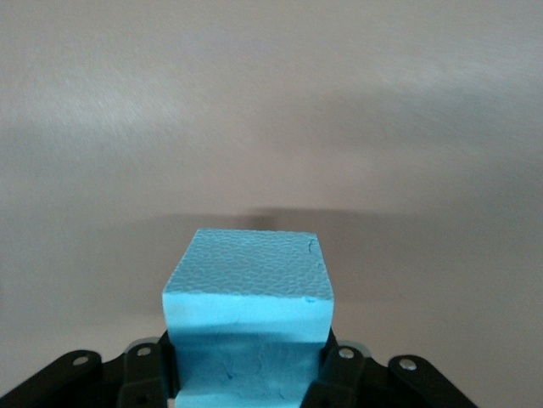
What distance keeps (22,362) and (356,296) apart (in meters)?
0.25

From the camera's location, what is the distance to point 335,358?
112mm

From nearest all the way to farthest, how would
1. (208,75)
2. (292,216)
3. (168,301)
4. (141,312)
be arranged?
(168,301), (208,75), (292,216), (141,312)

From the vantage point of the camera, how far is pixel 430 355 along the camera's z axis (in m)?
0.23

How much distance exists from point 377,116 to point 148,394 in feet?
0.57

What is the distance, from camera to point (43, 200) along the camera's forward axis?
0.21 meters

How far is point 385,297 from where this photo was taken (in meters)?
0.22

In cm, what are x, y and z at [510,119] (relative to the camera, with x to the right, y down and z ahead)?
(13.8, -5.1, 19.0)

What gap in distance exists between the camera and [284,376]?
0.396 ft

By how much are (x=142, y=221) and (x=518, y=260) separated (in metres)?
0.25

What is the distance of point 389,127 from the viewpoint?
193mm

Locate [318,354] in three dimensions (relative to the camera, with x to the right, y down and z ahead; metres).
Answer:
(0.016, 0.053, 0.118)

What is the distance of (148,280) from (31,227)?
0.273ft

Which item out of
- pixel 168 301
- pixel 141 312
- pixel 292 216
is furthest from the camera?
pixel 141 312

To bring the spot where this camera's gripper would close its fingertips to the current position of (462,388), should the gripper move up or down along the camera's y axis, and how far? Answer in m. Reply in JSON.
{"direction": "down", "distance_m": 0.071}

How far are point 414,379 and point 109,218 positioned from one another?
193mm

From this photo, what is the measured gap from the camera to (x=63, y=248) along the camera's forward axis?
0.718 ft

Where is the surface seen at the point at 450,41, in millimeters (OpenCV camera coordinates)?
(98, -92, 180)

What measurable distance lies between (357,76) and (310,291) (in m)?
0.13

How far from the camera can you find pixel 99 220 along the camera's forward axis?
8.38 inches

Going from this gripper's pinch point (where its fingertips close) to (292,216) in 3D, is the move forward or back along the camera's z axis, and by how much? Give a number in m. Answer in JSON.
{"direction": "forward", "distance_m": 0.045}

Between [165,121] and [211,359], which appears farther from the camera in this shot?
[165,121]

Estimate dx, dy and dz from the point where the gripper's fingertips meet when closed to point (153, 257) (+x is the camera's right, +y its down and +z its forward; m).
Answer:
(-0.070, -0.029, 0.055)

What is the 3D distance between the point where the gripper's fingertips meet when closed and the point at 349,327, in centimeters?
9.4

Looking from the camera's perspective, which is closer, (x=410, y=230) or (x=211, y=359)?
(x=211, y=359)

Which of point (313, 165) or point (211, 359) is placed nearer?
point (211, 359)

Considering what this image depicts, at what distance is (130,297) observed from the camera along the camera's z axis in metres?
0.23
